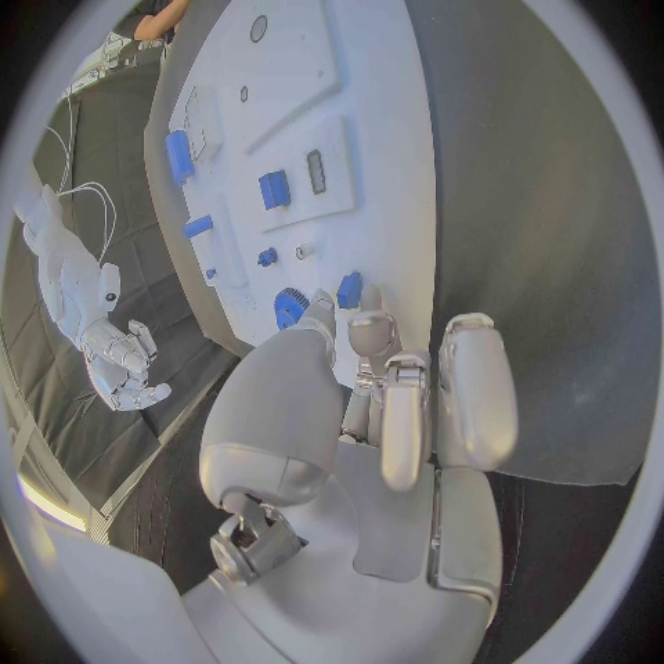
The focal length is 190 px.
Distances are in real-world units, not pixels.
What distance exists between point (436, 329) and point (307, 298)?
0.128 m

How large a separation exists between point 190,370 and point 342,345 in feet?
4.304

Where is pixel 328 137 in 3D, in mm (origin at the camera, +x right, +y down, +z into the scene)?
(-4, -101, 95)

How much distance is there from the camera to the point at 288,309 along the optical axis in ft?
0.647

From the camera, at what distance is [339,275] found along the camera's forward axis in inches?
6.22

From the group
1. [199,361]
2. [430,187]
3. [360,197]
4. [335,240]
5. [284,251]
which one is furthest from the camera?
[199,361]

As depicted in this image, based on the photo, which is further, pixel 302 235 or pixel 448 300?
pixel 302 235

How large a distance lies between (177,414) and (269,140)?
1438mm

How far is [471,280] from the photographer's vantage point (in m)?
0.103

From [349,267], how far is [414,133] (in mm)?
92

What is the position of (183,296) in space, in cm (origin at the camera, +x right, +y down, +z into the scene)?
(-90.2, -18.0, 89.7)

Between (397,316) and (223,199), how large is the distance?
0.228 meters

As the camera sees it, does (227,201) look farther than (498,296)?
Yes

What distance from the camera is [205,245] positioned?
9.76 inches

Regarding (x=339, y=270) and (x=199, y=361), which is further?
(x=199, y=361)

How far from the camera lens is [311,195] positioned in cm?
12.3

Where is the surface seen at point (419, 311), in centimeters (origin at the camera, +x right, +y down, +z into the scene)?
(6.5, -1.4, 13.3)

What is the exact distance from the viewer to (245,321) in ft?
1.067

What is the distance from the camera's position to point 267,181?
117 mm

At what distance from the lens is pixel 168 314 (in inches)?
32.32

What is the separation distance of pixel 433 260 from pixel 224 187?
0.233 metres

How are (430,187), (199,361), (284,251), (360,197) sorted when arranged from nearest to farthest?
(430,187), (360,197), (284,251), (199,361)

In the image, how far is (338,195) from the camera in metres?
0.113
